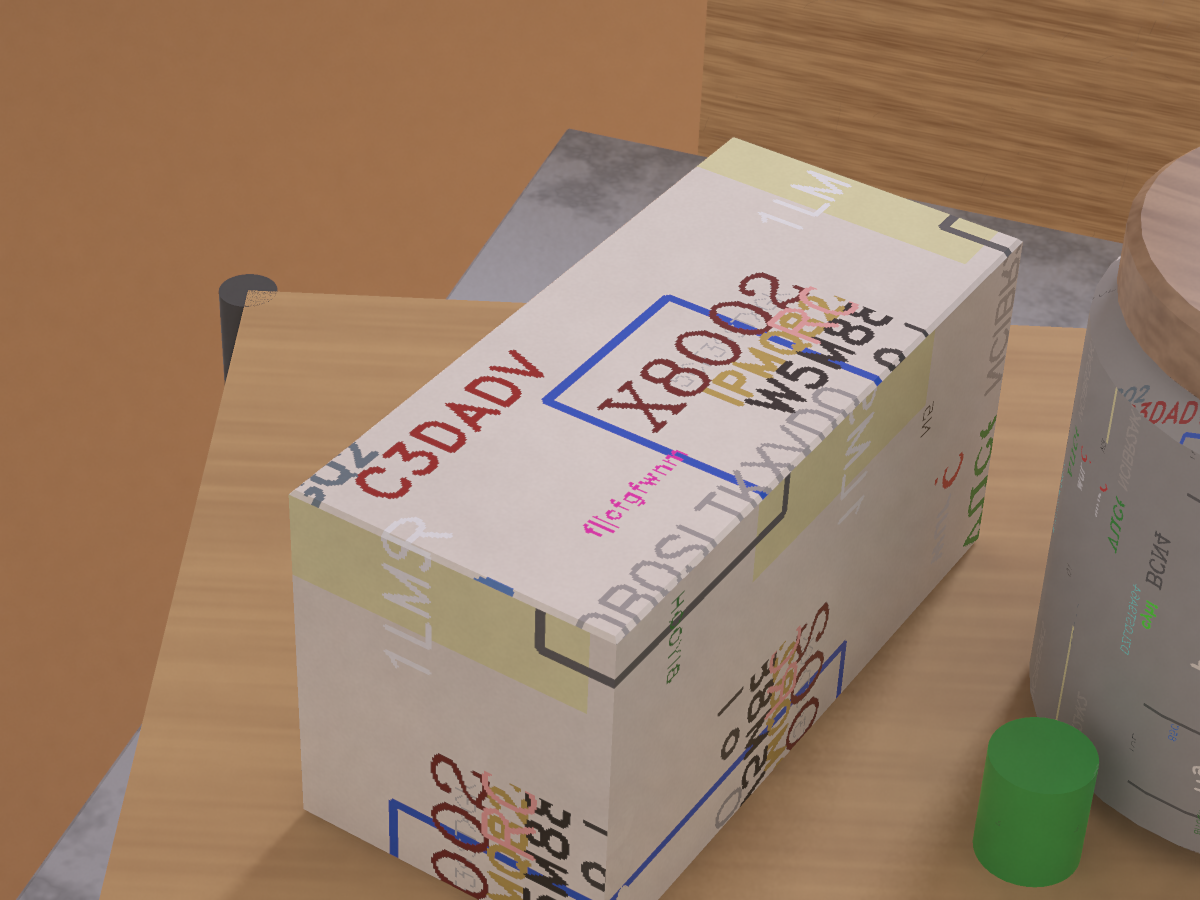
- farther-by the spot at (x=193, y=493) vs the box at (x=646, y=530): 1651 millimeters.
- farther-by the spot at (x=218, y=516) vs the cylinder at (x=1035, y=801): 86 millimeters.
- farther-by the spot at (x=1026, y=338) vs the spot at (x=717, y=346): 132 millimeters.
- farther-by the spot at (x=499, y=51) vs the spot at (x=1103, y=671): 2178 millimeters.
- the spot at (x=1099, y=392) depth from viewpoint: 451 millimeters.
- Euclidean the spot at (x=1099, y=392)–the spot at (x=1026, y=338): 156 millimeters.
